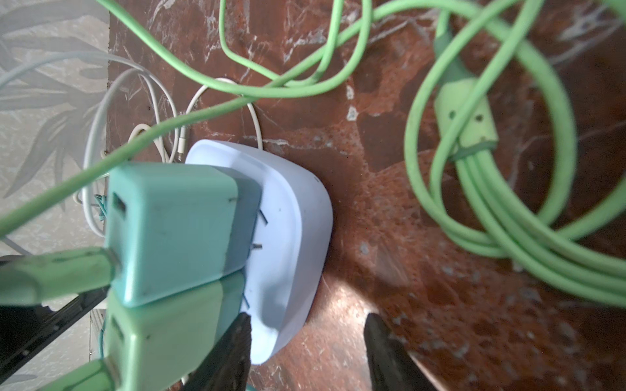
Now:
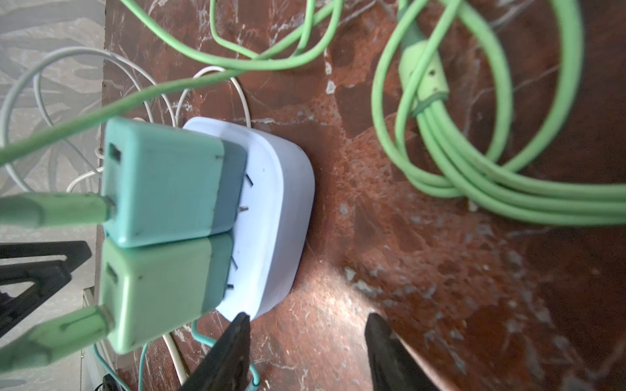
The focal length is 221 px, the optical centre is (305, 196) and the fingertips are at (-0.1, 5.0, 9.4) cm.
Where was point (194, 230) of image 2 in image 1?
[204, 276]
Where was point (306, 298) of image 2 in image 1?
[321, 335]
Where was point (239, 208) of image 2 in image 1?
[252, 244]
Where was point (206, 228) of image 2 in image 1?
[217, 272]
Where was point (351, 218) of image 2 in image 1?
[373, 258]
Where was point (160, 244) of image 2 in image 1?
[169, 296]
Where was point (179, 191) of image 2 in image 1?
[190, 242]
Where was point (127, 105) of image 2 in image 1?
[133, 149]
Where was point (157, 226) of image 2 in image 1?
[165, 281]
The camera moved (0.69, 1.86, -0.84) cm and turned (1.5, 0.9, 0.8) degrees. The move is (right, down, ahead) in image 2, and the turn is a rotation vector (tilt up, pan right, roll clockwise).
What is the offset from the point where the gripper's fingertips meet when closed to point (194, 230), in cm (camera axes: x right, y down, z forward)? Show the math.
Match in image 1: (204, 276)
Lens distortion: small
Corrected for the turn = (204, 276) rotated by (-1.5, -0.9, -0.8) degrees = (200, 285)
Disparity in y = 285 - 230 = 55 px
Pixels from centre = 285 - 196 = 89 px
Depth = (focal length × move down - pixels from centre × move ahead) / disparity = (221 × 1.86 - 89 × (-0.84)) / 55 = (411.06 - (-74.76)) / 55 = 485.82 / 55 = 8.8 cm
Right of the camera = (x - centre x) × depth / focal length = (194 - 305) × 8.8 / 221 = -4.4 cm
Down from the camera = (y - centre y) × depth / focal length = (230 - 196) × 8.8 / 221 = 1.4 cm
Offset = (right, down, depth) - fingertips = (-4.4, 1.4, 8.8) - (-0.1, 5.0, 9.4) = (-4.3, -3.6, -0.6) cm
Between the fingers? no
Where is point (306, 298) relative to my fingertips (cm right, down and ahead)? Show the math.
Match in image 1: (321, 335)
Lens distortion: small
Corrected for the turn = (321, 335) rotated by (-1.5, -0.9, -0.8) degrees = (320, 343)
Disparity in y = 343 - 298 = 45 px
Pixels from centre = 343 - 196 = 147 px
Depth = (focal length × move down - pixels from centre × move ahead) / disparity = (221 × 1.86 - 147 × (-0.84)) / 45 = (411.06 - (-123.48)) / 45 = 534.54 / 45 = 11.9 cm
Right of the camera ≈ 0.1 cm
Down from the camera ≈ 5.2 cm
Offset = (right, down, depth) - fingertips = (0.1, 5.2, 11.9) - (-0.1, 5.0, 9.4) = (0.2, 0.2, 2.5) cm
Between the fingers? no
